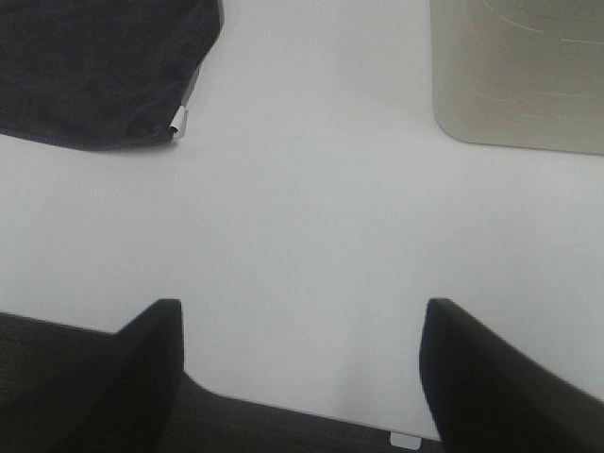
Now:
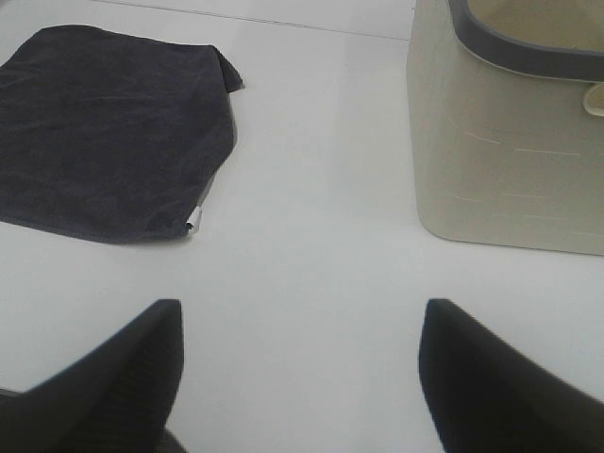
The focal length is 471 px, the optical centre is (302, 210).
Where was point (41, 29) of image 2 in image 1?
out of view
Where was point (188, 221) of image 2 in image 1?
[171, 124]
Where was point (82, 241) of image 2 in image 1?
[55, 148]
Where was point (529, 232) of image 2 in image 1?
[561, 134]
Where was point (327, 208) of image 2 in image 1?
[329, 106]
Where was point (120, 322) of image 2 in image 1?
[104, 240]
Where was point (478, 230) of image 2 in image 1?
[501, 132]
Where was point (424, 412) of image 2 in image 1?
hidden
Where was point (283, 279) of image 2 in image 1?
[280, 192]
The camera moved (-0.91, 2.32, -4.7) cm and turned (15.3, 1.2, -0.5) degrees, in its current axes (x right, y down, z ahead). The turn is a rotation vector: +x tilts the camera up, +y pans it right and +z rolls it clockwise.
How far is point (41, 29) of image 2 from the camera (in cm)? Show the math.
Same point in image 1: out of view, so can't triangulate
Estimated depth ≈ 62.2 cm
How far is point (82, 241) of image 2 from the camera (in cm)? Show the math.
Same point in image 1: (55, 148)
Lens distortion: small
With the camera's turn undone = (55, 148) rotated by (-15.3, -1.2, 0.5) degrees = (42, 272)
Shift in x = 42 − 82 = -40 px
Pixels from centre = 42 − 302 = -260 px
Depth = (focal length × move right − pixels from centre × move ahead) ÷ shift = (471 × (-0.91) − (-260) × (-4.7)) ÷ (-40) = (-428.61 − 1222) ÷ (-40) = -1650.61 ÷ (-40) = 41.3 cm
